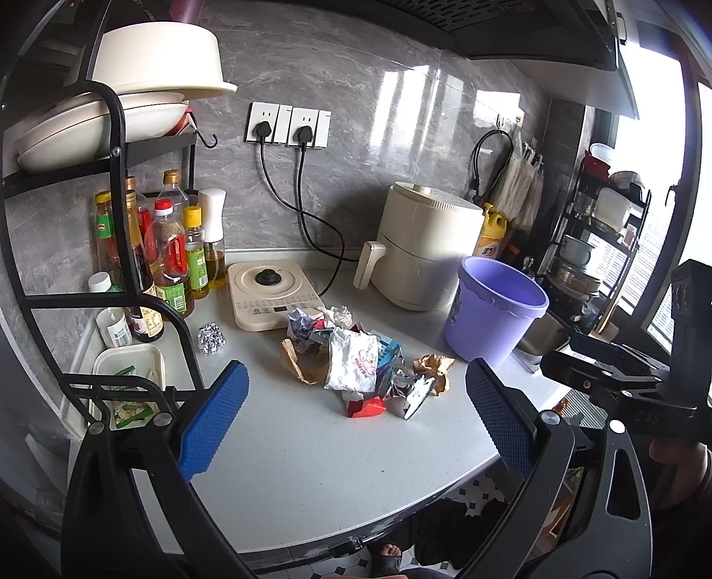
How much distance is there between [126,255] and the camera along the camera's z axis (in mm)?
151

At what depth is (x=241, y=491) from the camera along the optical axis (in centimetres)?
22.0

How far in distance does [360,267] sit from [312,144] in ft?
0.948

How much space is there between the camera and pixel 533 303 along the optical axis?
0.466m

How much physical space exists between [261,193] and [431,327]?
1.541 feet

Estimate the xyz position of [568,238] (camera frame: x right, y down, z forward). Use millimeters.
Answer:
(758, -169, 744)

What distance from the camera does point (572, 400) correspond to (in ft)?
2.350

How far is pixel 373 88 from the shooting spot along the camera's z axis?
50.8cm

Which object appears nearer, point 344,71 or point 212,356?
point 212,356

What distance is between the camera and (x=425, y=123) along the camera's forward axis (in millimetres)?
604

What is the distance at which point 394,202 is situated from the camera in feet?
1.833

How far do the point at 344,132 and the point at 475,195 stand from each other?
18.06 inches

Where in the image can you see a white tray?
[129,370]

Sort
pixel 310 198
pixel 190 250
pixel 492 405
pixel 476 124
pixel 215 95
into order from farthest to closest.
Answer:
pixel 476 124 → pixel 310 198 → pixel 190 250 → pixel 215 95 → pixel 492 405

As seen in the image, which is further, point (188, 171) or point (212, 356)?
point (188, 171)

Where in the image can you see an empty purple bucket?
(494, 307)

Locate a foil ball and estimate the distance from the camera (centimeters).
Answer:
[210,338], 37.3 centimeters

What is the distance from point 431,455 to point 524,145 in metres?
0.947

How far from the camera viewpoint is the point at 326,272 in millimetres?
690

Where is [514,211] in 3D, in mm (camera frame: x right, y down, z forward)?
(540, -250, 792)
